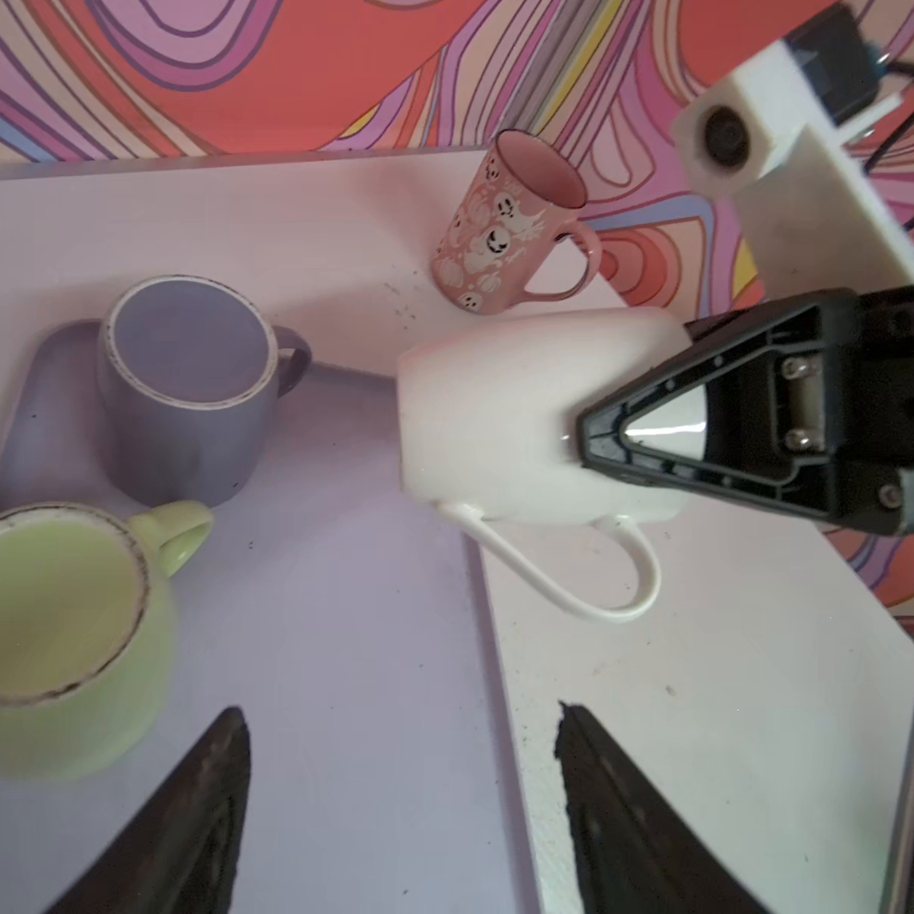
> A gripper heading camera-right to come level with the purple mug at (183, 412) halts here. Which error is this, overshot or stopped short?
Overshot.
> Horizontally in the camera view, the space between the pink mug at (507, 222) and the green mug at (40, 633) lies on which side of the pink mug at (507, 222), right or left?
Left.
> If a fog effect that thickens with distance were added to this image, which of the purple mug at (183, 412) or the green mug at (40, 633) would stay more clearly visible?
The green mug.
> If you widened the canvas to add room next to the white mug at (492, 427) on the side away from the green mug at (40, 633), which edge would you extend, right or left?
Right.
